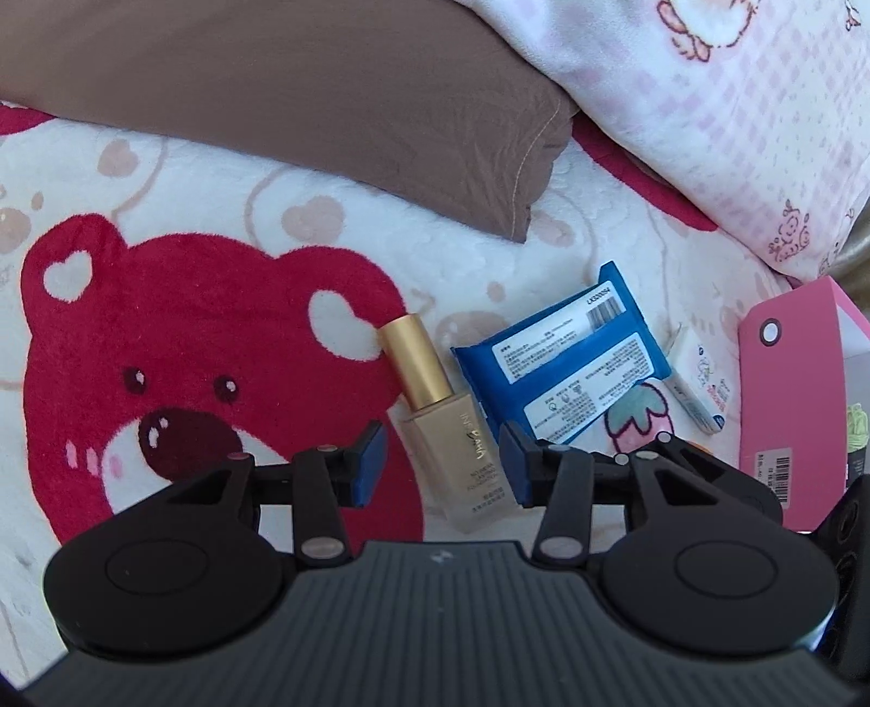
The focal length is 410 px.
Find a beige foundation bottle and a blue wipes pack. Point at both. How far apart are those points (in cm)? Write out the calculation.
Beige foundation bottle: at (454, 435), depth ≈ 18.6 cm
Blue wipes pack: at (566, 374), depth ≈ 22.2 cm
Gap across the image ≈ 6.9 cm
Depth gap = 22.2 - 18.6 = 3.6 cm
Total distance = √(gap across the image² + depth gap²) = √(6.9² + 3.6²) = 7.8 cm
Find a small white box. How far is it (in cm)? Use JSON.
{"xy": [702, 385], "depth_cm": 25.2}
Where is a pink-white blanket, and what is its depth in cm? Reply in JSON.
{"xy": [734, 108], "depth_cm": 20.0}
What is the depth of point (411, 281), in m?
0.223
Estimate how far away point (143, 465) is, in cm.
15.1
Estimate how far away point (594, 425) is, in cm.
23.9
